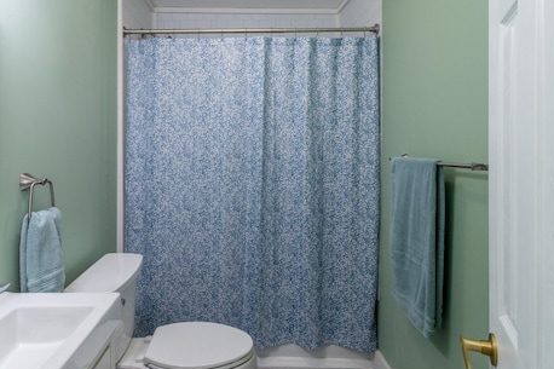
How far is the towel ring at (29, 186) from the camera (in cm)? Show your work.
Endpoints: (29, 173), (29, 218)
Actual span ≈ 14.5 cm
Apparent span = 218 − 173 = 45 px
Focal length ≈ 350 px
Distance = focal length × actual span / apparent span = 350 × 14.5 / 45 = 112.8 cm
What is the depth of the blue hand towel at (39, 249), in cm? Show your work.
Endpoints: (42, 209), (42, 292)
Actual span ≈ 26.4 cm
Apparent span = 292 − 209 = 83 px
Distance = focal length × actual span / apparent span = 350 × 26.4 / 83 = 111.3 cm
